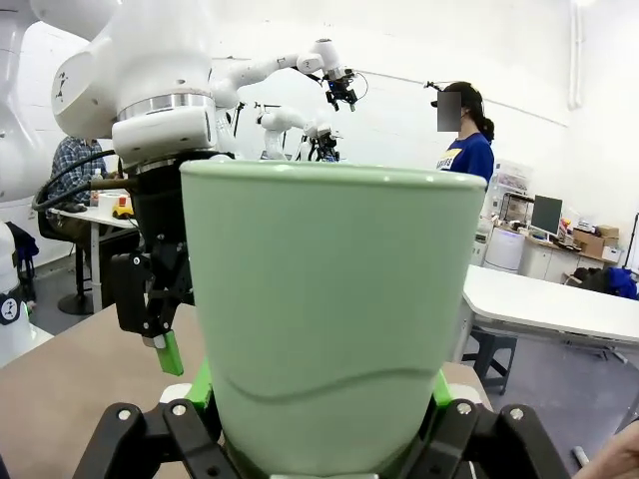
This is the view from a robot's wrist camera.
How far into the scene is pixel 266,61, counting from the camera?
4.7 feet
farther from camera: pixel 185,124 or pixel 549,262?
pixel 549,262
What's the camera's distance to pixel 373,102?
15.1 feet
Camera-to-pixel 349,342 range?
0.2 feet
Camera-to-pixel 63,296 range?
7.3 feet
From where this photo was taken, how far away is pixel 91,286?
7.6 feet
